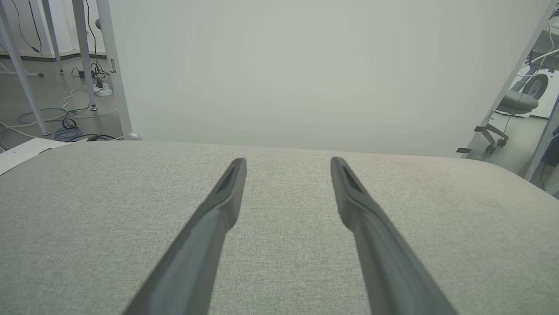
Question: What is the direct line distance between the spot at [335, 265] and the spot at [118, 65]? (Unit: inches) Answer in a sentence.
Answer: distance from the spot at [335, 265] to the spot at [118, 65] is roughly 27 inches

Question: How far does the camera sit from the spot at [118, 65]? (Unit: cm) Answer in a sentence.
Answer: The spot at [118, 65] appears at a camera distance of 55 centimetres.

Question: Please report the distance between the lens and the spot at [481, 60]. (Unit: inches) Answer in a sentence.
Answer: Looking through the camera, the spot at [481, 60] is about 24 inches away.

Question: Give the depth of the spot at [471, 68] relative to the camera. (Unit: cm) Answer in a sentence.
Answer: The range from the camera to the spot at [471, 68] is 63 centimetres.

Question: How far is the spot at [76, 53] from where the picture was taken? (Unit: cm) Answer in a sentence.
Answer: In camera coordinates, the spot at [76, 53] has a depth of 250 centimetres.

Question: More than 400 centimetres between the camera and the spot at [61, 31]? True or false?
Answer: false

